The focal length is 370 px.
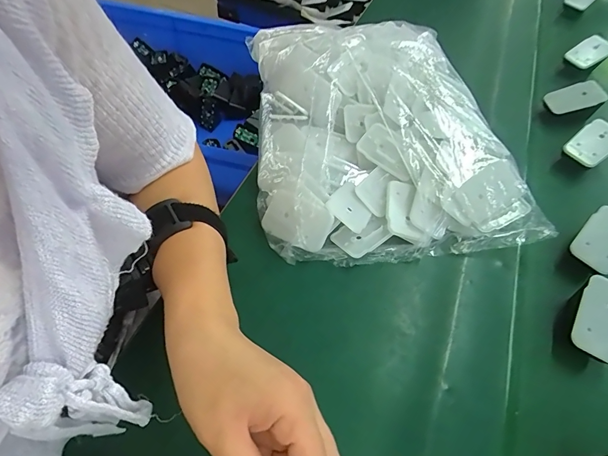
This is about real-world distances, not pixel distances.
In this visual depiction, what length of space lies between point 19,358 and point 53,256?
2.01 inches

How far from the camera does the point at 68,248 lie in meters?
0.176

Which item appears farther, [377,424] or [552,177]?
[552,177]

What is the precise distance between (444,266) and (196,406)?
263 mm

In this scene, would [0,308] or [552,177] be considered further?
[552,177]

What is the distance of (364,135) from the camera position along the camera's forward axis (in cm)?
42.0

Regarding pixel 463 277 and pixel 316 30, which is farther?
pixel 316 30

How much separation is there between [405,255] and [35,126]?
0.998 feet

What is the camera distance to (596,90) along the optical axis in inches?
17.58

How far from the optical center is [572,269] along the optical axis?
361mm

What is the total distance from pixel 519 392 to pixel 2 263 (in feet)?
1.180

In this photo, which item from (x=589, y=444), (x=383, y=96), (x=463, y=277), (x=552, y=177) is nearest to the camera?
(x=589, y=444)

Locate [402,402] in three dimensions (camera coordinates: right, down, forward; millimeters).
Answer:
(78, 138, 295)

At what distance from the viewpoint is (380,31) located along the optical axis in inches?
18.26

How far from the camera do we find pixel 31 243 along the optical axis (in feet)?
0.534

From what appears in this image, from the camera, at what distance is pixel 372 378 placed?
1.008ft

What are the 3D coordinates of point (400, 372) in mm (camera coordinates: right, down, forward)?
(80, 119, 308)

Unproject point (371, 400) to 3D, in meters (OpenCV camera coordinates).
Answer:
(0.054, 0.138, 0.298)

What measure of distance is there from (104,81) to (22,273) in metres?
0.121

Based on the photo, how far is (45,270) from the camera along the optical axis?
0.545 feet

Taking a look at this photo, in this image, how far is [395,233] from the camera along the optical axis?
367 millimetres

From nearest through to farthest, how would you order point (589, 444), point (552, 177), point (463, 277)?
point (589, 444), point (463, 277), point (552, 177)

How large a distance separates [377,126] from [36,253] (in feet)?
1.114
